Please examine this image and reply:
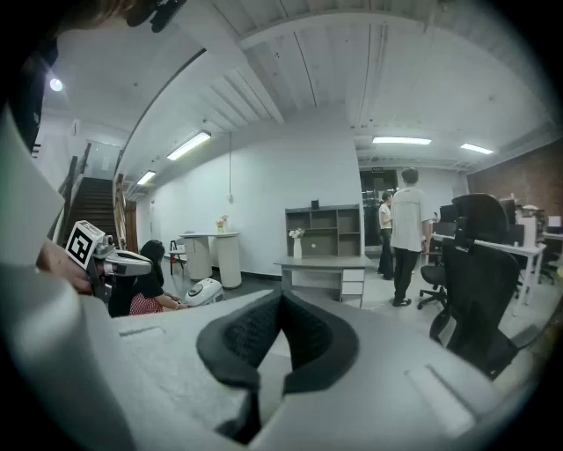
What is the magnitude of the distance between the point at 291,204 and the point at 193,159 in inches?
113.21

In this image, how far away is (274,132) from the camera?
79.29 inches

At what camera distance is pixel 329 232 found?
1675 millimetres

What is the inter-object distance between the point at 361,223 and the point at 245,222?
5.655 feet

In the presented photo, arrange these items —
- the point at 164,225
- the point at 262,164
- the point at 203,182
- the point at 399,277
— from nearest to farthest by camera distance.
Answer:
1. the point at 399,277
2. the point at 262,164
3. the point at 203,182
4. the point at 164,225

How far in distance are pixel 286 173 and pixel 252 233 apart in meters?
1.10

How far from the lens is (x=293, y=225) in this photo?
1.84 m

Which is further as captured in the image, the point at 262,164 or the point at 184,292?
the point at 262,164

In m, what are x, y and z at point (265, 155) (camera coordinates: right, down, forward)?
(-0.278, -1.147, 2.064)

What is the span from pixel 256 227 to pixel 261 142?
1.49 meters

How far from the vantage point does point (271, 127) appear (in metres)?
2.04

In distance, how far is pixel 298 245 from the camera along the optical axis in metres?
1.58

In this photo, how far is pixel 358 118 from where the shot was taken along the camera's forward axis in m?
2.04

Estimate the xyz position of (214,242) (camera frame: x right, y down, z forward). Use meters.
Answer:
(-1.342, 0.367, 2.454)

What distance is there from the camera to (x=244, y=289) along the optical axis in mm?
1721

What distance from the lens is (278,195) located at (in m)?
1.97

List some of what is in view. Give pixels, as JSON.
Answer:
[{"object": "staircase", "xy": [94, 212]}]
